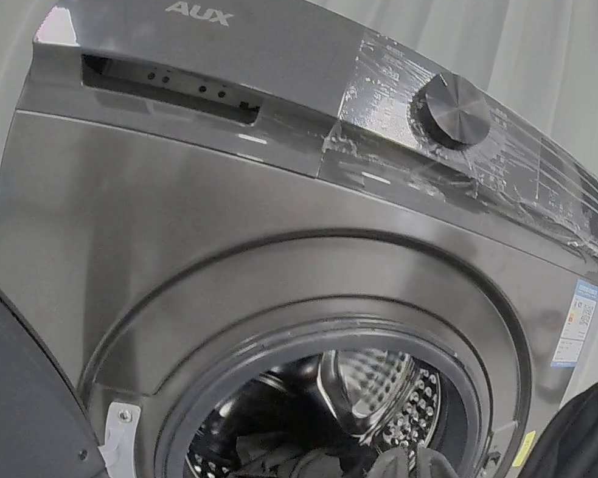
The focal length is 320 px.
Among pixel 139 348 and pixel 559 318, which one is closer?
pixel 139 348

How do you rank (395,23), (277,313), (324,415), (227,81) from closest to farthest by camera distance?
(227,81) < (277,313) < (324,415) < (395,23)

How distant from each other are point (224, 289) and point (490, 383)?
270mm

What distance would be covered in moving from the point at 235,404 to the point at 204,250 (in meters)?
0.44

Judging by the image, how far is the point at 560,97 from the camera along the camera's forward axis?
67.7cm

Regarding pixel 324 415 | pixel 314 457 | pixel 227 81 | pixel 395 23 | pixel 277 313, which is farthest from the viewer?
pixel 395 23

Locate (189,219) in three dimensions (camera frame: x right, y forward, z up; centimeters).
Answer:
(-6.7, 20.1, 1.2)

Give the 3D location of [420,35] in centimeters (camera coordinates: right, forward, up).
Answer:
(24.6, 64.0, 48.4)

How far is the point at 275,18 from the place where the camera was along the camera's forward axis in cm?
19.5

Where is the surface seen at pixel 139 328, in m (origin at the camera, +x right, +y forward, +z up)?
(-0.109, 0.208, -0.056)

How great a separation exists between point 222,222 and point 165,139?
0.06m

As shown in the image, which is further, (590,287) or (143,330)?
(590,287)

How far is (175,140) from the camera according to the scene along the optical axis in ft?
0.64

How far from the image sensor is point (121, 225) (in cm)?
19.6

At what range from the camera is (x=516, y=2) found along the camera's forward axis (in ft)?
2.08

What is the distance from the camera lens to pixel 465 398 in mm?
248

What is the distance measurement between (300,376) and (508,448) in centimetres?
35.2

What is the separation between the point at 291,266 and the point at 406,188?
0.10 metres

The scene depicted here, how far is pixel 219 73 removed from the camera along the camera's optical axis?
0.604 feet

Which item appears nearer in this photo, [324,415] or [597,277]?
[597,277]

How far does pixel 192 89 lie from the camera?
191 millimetres

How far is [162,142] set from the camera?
19.3 cm

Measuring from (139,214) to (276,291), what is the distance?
0.328 feet
